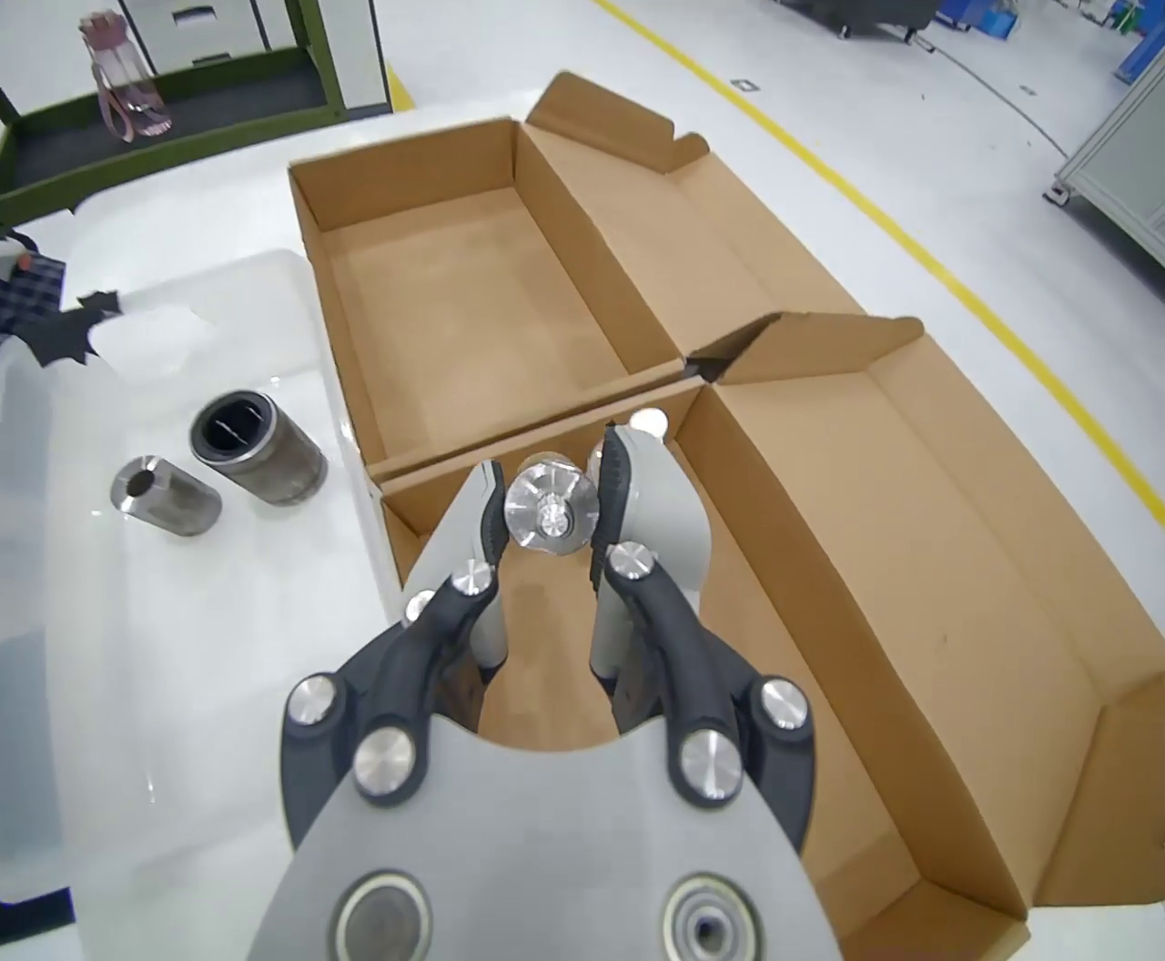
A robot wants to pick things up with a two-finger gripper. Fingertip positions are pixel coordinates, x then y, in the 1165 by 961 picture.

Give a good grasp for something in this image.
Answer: [[214, 491], [304, 410]]

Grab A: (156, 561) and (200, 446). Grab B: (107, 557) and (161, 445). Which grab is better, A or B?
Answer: A

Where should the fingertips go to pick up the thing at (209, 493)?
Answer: [[144, 541], [205, 463]]

